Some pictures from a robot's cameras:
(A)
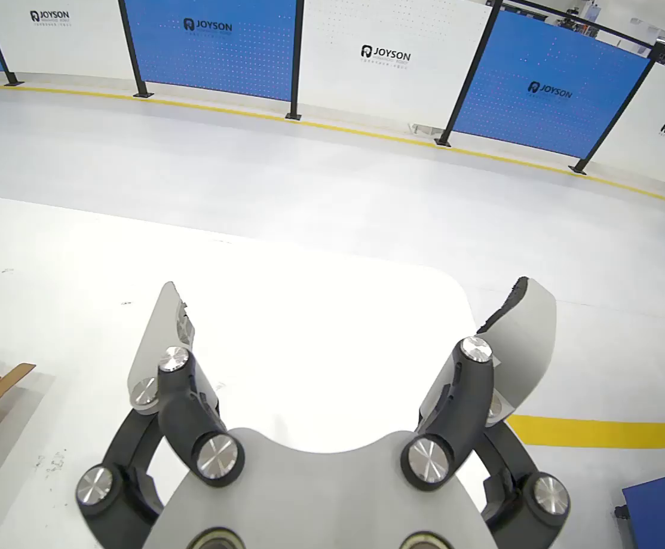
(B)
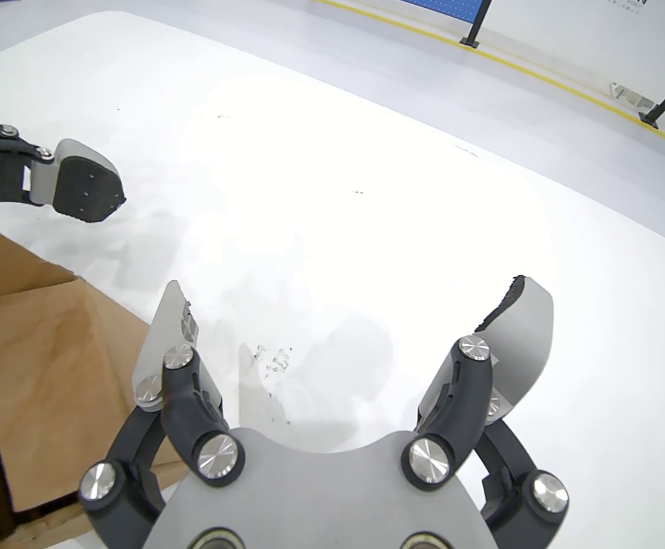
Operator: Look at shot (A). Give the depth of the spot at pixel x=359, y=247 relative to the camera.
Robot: about 1.46 m
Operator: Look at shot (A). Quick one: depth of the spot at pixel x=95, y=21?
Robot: about 2.04 m
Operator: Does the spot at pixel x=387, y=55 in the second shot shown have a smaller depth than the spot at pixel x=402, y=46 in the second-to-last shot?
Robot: yes
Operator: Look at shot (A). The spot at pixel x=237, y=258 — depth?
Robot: about 0.41 m
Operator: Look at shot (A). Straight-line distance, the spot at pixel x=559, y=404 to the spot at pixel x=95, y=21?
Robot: about 3.78 m
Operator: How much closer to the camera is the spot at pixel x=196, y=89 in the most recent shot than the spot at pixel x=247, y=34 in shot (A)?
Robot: 1.76 m
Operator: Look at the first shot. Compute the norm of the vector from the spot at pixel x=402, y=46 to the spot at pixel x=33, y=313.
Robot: about 2.64 m
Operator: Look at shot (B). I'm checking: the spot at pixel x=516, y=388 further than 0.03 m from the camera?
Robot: yes
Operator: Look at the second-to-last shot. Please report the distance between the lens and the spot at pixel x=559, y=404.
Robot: about 1.02 m
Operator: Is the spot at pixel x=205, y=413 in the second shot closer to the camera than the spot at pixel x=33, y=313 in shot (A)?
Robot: yes
